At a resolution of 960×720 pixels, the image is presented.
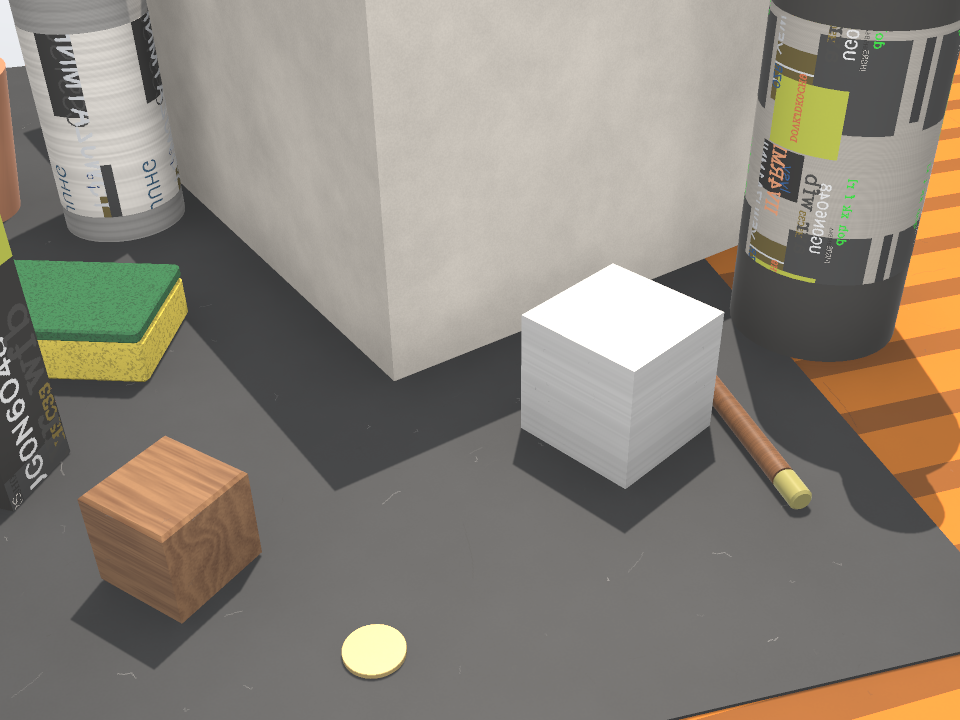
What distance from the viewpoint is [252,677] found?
1.160ft

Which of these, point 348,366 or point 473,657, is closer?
point 473,657

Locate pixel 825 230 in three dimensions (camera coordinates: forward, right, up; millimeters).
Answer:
(458, 144, 54)

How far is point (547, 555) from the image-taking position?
1.301 feet

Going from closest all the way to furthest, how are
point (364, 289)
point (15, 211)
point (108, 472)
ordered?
point (108, 472) < point (364, 289) < point (15, 211)

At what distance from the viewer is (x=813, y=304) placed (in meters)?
0.479

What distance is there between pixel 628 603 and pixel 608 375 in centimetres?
8.3

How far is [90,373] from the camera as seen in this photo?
487 millimetres

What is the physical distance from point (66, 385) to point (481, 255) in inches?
7.64

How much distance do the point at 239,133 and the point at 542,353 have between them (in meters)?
0.217

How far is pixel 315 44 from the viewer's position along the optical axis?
17.26 inches

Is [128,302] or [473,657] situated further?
[128,302]

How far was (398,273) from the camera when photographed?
46.0cm

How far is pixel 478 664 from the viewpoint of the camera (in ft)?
1.169

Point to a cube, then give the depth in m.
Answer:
(172, 527), 0.354 m

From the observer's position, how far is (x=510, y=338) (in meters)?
0.514

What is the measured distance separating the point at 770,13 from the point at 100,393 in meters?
0.327

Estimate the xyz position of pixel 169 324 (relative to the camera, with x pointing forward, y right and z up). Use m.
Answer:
(0.511, -0.145, 0.017)
